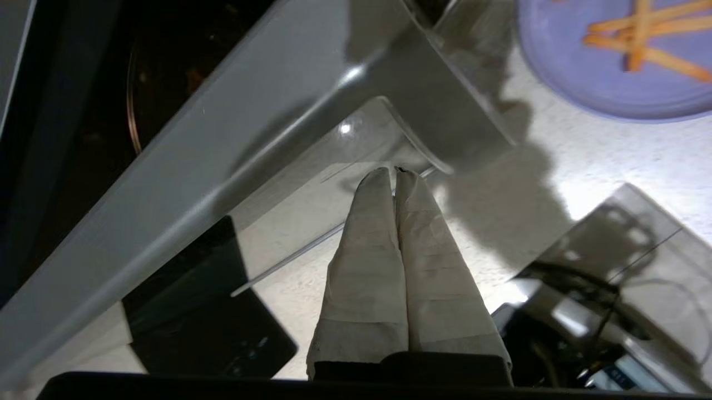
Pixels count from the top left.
The point at 169,332 is how far from the camera, in centimeters?
=> 56
In this picture, how far from the camera is the point at 644,104, in centimeters?
=> 27
Find the depth of the point at 522,123. Give it in centimeters.
=> 31
The point at 464,241 — depth, in centimeters?
=> 35
